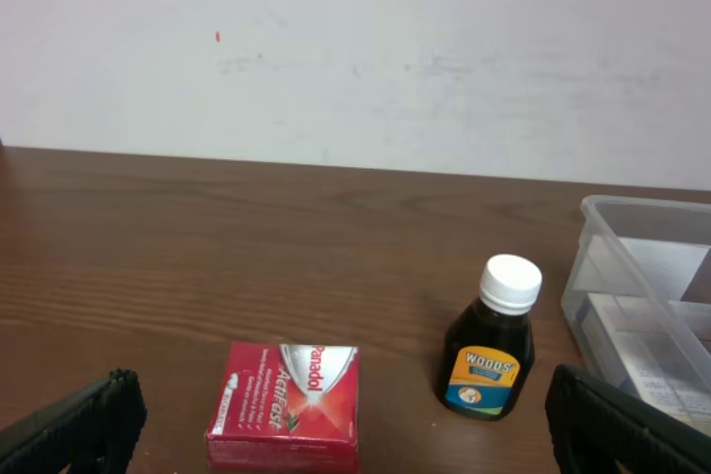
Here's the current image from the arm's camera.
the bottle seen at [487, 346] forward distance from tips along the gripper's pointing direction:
0.123 meters.
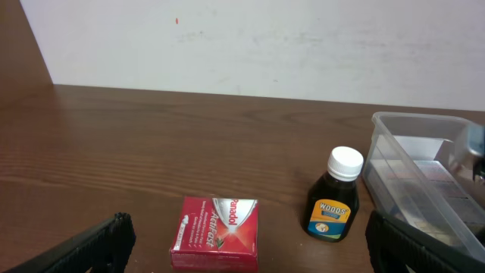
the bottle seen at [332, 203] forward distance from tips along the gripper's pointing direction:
0.123 meters.
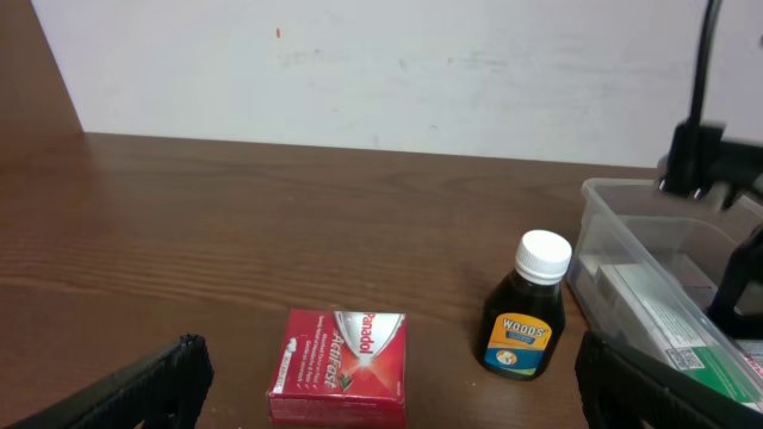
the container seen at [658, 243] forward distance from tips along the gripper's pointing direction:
0.241 meters.
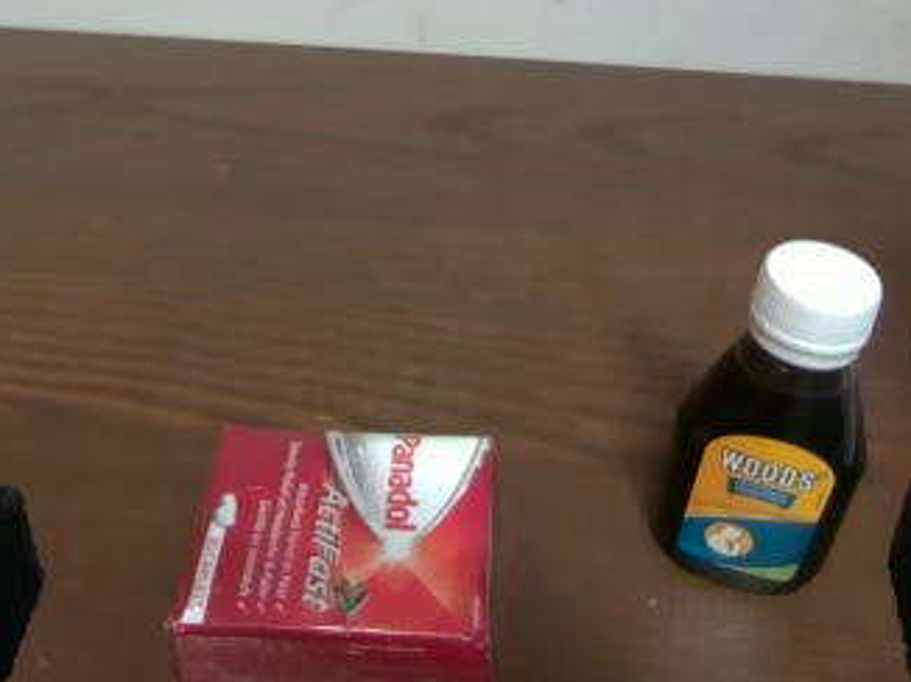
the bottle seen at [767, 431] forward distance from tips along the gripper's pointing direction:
0.123 meters.
